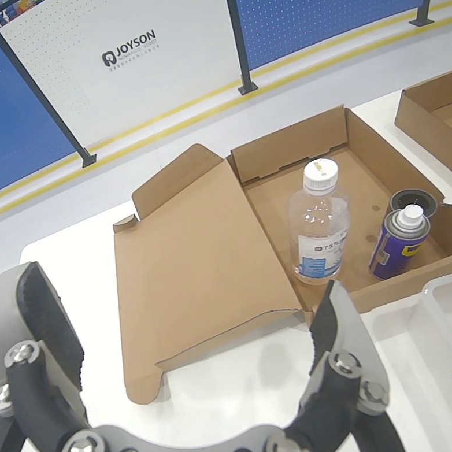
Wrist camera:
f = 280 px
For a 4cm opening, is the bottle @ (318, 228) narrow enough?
No

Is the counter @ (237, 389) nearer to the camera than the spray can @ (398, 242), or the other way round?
The spray can

